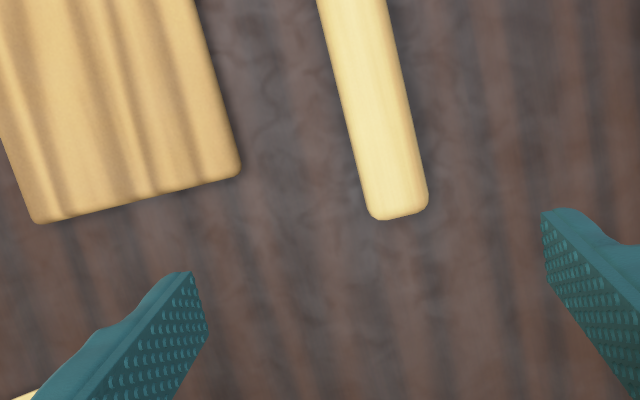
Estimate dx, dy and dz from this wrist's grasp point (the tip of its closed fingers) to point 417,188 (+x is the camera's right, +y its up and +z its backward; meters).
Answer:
(0.060, 0.033, -0.254)

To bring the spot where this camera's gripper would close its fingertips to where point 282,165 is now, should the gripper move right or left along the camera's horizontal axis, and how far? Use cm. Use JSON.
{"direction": "left", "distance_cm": 4.5}

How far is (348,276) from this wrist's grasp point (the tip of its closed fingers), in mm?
304

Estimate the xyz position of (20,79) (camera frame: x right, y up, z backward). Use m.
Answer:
(-0.229, 0.092, -0.438)

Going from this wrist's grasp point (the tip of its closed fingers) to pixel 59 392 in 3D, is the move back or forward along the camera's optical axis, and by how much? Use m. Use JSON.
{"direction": "back", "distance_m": 0.060}

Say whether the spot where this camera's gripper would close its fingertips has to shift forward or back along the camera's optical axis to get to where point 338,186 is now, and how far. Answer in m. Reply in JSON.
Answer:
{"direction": "forward", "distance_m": 0.285}

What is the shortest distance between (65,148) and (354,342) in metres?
0.287

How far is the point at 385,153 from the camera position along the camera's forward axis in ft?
1.414

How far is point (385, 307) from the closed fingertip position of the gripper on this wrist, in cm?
31.7

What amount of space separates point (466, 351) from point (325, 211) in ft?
0.575

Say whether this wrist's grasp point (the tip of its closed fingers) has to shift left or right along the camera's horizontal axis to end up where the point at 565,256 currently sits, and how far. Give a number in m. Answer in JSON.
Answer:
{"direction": "right", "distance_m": 0.050}

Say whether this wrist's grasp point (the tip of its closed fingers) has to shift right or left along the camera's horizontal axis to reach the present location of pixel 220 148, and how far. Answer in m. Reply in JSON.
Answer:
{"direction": "left", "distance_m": 0.092}

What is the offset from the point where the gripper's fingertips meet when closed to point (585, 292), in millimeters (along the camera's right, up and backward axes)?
(50, 2, 44)

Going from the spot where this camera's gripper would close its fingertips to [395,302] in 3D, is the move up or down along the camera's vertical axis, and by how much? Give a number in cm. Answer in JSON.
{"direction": "down", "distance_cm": 6.3}

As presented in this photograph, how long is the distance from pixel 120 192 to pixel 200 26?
0.474ft

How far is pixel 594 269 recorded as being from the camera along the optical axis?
0.130m

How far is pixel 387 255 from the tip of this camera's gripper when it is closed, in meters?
0.300

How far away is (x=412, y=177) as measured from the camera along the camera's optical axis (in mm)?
435

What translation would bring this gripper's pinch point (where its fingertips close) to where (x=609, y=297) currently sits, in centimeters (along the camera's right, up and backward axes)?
(4.7, 0.4, 6.2)

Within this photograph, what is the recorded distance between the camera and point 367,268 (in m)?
0.483
